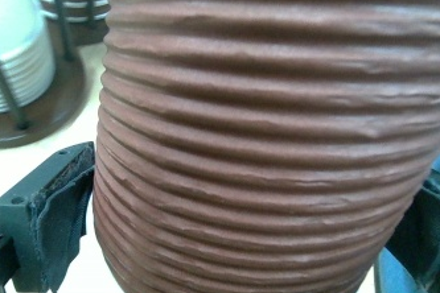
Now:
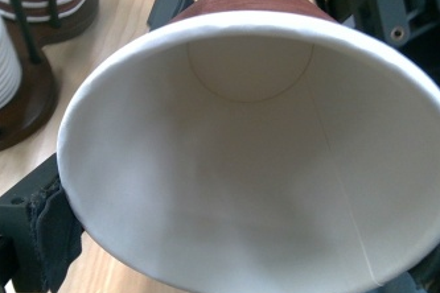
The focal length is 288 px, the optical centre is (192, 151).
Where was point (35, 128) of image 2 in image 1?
[62, 124]
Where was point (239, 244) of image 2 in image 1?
hidden
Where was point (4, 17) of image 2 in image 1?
[46, 17]
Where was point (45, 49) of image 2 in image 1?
[79, 48]
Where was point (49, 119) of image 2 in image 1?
[76, 115]
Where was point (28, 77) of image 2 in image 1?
[61, 73]
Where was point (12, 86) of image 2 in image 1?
[46, 80]
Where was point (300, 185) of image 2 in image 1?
hidden
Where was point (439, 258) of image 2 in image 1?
on the gripper
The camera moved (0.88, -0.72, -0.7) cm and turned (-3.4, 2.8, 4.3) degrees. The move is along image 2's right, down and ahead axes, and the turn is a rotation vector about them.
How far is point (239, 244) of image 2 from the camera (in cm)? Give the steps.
Match in image 1: hidden, so can't triangulate
Depth ~ 9.3 cm
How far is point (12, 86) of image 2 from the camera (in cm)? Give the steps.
Match in image 1: (46, 80)
Lens distortion: small
Corrected for the turn = (46, 80) rotated by (3.4, -2.8, -4.3) degrees = (20, 72)
Shift in y = 72 - 86 = -14 px
Pixels from centre = 72 - 151 = -79 px
Depth = (focal length * move down - pixels from centre * move ahead) / shift = (288 * (-0.72) - (-79) * (-0.7)) / (-14) = (-207.36 - 55.3) / (-14) = -262.66 / (-14) = 18.8 cm
